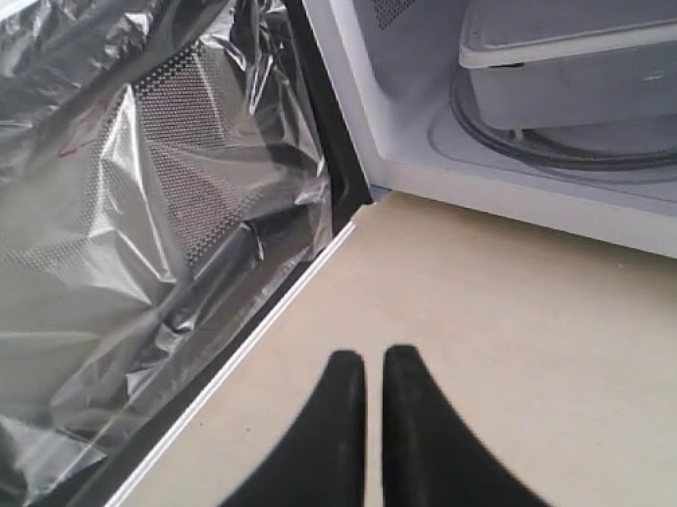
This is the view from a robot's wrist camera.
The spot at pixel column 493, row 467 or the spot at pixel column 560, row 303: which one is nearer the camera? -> spot at pixel column 493, row 467
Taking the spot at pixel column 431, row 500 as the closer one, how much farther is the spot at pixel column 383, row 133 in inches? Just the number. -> 16.1
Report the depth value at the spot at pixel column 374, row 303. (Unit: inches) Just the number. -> 17.8
